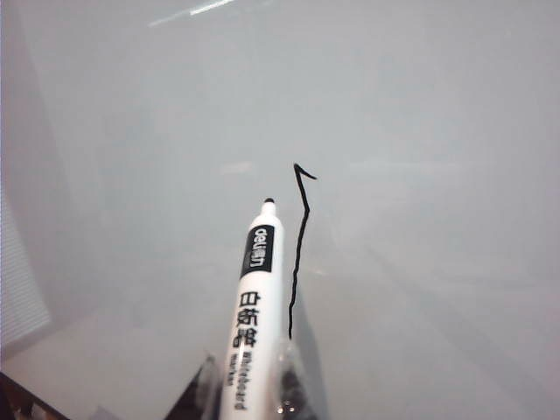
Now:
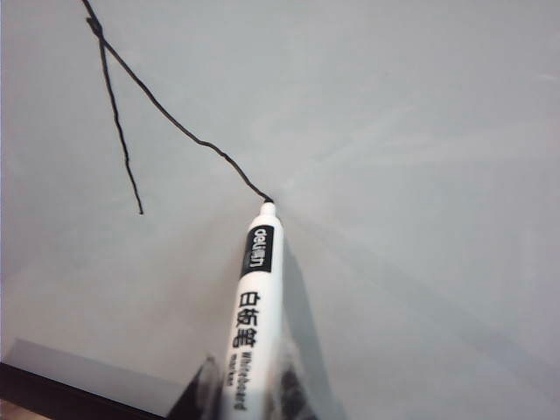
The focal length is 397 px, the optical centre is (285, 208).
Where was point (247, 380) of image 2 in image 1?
on the gripper
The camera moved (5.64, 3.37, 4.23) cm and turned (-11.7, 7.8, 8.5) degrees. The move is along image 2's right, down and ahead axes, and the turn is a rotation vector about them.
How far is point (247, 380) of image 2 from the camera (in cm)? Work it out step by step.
Match in image 1: it moves with the camera, so can't triangulate
Estimated depth ≈ 8.5 cm
